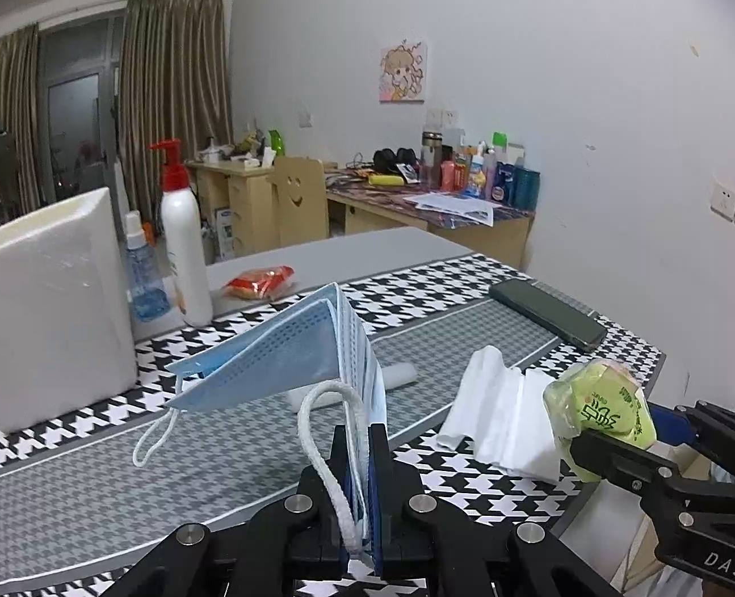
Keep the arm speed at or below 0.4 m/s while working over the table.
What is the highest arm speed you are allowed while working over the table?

The highest arm speed I am allowed is 0.4 m/s.

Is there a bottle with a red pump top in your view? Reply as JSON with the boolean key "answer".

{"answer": true}

What distance is the face mask located at (287, 354) from the camera at? Round it.

Roughly 0.15 m.

How far off is the spot at pixel (107, 115) from whoever took this picture? Round it.

Roughly 2.46 m.

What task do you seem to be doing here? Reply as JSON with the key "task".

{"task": "picking up a blue face mask and a green-yellow packet from a table, possibly to tidy it"}

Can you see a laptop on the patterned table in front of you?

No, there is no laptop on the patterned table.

